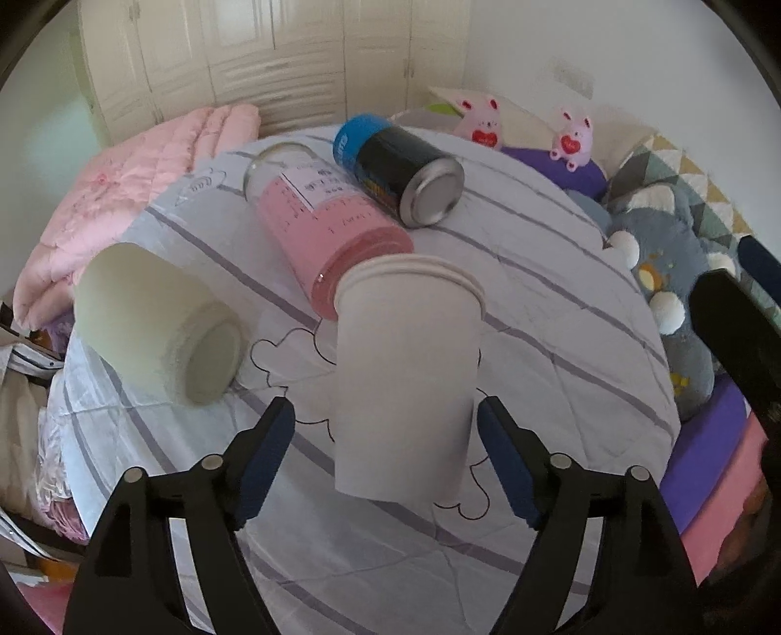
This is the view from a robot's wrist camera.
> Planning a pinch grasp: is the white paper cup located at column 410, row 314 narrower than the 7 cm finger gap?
Yes
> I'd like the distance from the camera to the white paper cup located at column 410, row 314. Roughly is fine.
12 cm
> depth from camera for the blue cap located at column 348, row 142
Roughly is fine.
23 cm
